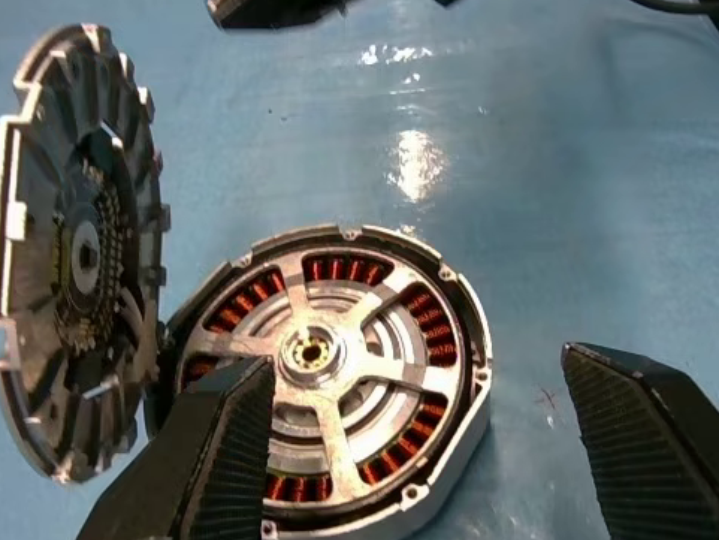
[request] What's the distance to the point at (525, 350) from the camera position, in cm?
[reply] around 17.9 cm
[request] depth of the point at (549, 83)
I need it in cm.
[reply] around 25.1 cm
[request] Give me the direct distance from the point at (510, 201) to the point at (130, 409). I need it in cm.
[reply] around 14.8 cm
[request] What is the direct line distance between the point at (277, 255) and the point at (525, 350), in cm?
[reply] around 8.1 cm
[request] What's the camera depth reading for the point at (277, 255), in cm?
[reply] around 17.3 cm
[request] How far back from the lens is the point at (510, 201), in cm?
[reply] around 21.6 cm
[request] distance camera the point at (130, 409)
I need it in cm.
[reply] around 13.0 cm
[request] What is the Euclidean distance between the point at (549, 83) and the point at (419, 223), in cm?
[reply] around 9.4 cm
